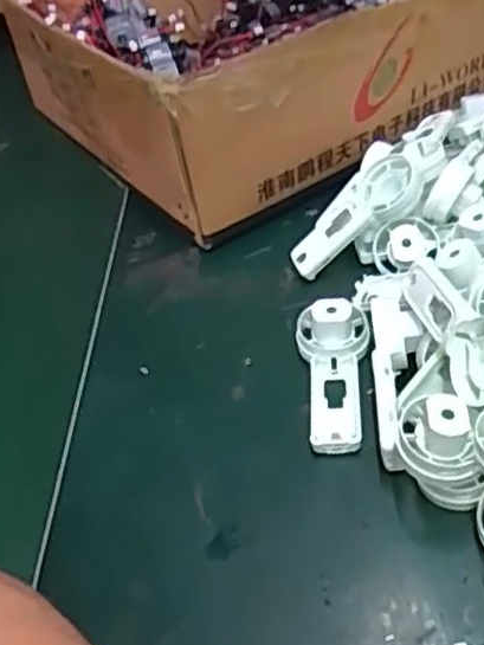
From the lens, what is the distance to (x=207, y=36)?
724 millimetres

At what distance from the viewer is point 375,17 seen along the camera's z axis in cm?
47.8

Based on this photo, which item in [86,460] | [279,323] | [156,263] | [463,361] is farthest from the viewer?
[156,263]

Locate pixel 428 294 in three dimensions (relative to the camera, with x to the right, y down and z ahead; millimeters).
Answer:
(92, -14, 369)

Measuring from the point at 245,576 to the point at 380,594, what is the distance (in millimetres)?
58

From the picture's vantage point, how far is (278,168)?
0.50 meters

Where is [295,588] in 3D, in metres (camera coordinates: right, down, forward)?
(0.023, 0.112, 0.333)

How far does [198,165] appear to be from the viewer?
0.47 metres

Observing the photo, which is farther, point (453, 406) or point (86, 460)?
point (86, 460)

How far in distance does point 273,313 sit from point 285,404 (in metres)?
0.07

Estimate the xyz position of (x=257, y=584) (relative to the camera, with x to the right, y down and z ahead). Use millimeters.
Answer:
(7, 111, 336)

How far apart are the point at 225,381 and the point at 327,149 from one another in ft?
0.63

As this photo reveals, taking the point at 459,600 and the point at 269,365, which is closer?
the point at 459,600

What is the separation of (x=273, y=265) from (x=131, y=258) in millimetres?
98

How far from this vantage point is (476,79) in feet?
1.90

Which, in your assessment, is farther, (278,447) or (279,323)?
(279,323)

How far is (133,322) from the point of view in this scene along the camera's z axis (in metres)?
0.47

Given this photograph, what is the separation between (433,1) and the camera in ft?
1.65

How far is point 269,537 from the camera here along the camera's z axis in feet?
1.15

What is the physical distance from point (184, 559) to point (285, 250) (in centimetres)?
22.1

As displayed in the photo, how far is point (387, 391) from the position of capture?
370 millimetres

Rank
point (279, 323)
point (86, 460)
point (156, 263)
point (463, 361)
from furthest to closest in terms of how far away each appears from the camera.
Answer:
point (156, 263) → point (279, 323) → point (86, 460) → point (463, 361)

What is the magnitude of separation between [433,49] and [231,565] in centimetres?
38.3
